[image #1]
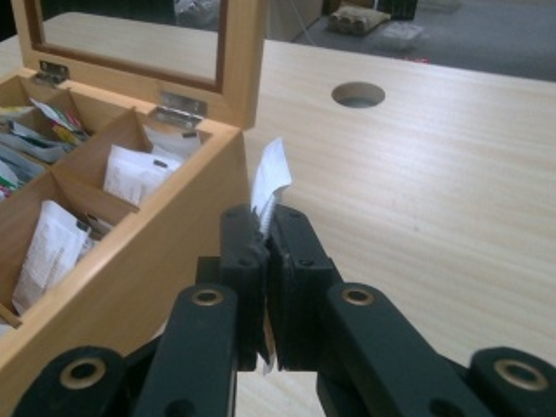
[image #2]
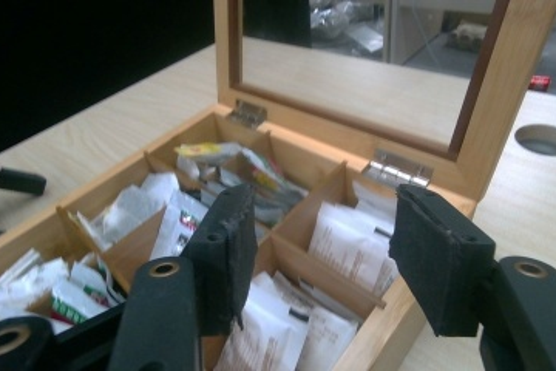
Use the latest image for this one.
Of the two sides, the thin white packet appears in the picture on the left.
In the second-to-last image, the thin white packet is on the left.
